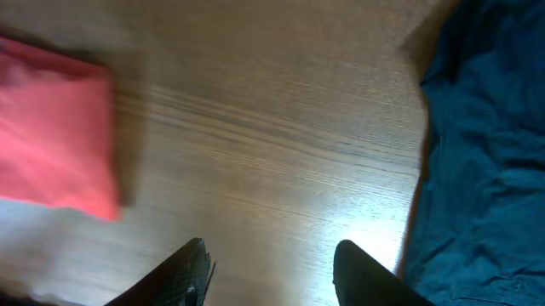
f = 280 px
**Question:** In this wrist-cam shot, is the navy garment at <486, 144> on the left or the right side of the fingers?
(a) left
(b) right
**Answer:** b

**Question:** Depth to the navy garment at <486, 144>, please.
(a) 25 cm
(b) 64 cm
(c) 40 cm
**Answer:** a

